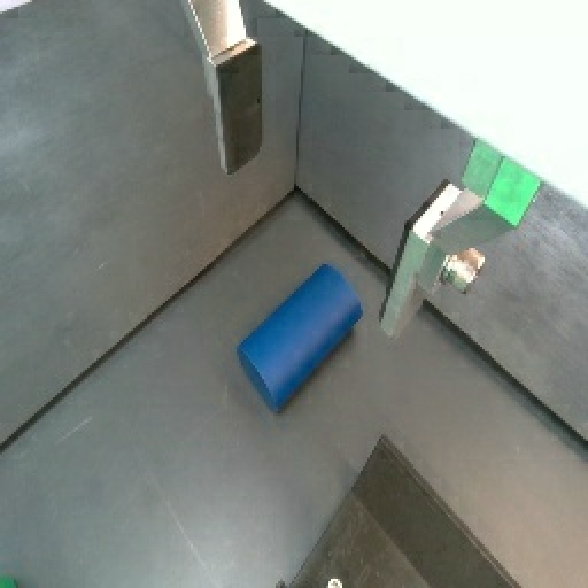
So how far away from us is the fixture @ [426, 529] in this picture? Tell me briefly.
Roughly 9.2 in from the viewpoint.
Depth reading at the spot at pixel [205, 258]? Tell me briefly.
14.0 in, roughly.
Compare the depth of the spot at pixel [235, 187] and the spot at pixel [336, 306]; which is closer to the camera? Answer in a sentence.
The spot at pixel [336, 306] is nearer.
Length of the straight line joining the fixture @ [426, 529] and the spot at pixel [352, 350]? Answer in a sentence.
I get 4.8 in.
